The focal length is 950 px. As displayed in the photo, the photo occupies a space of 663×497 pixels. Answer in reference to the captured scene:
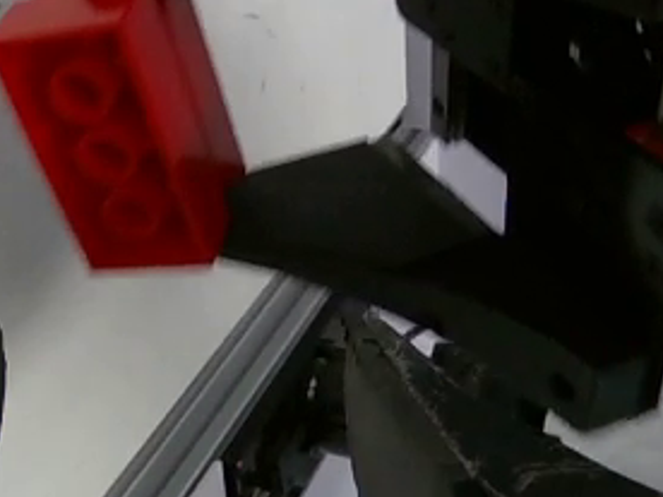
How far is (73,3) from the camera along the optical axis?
183 millimetres

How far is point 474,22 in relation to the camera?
216 millimetres

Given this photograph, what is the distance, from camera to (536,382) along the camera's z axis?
0.20 metres

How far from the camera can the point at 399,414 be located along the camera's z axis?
0.347ft

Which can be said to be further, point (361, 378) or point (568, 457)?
point (361, 378)

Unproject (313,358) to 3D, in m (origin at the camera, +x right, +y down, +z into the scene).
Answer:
(-0.011, 0.064, 0.552)

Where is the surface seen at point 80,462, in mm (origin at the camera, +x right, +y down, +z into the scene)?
(-97, 83, 358)

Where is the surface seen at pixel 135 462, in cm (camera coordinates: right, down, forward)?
(-8.4, 9.2, 39.9)

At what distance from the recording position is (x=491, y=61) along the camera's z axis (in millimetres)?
214

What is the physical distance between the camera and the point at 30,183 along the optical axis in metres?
0.30

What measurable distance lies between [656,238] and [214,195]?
0.09m

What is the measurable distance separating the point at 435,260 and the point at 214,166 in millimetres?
55

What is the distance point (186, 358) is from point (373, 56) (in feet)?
0.90

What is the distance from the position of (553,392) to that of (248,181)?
3.50 inches

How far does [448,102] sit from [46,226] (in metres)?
0.15

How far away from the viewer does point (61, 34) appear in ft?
0.58

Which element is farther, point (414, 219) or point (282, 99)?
point (282, 99)

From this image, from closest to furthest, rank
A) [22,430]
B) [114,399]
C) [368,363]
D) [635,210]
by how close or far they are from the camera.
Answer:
[368,363] < [635,210] < [22,430] < [114,399]

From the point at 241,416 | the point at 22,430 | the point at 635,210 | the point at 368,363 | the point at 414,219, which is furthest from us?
the point at 241,416

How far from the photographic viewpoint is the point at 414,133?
71.2 centimetres

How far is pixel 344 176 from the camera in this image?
0.24 metres

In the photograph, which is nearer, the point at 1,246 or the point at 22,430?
the point at 1,246
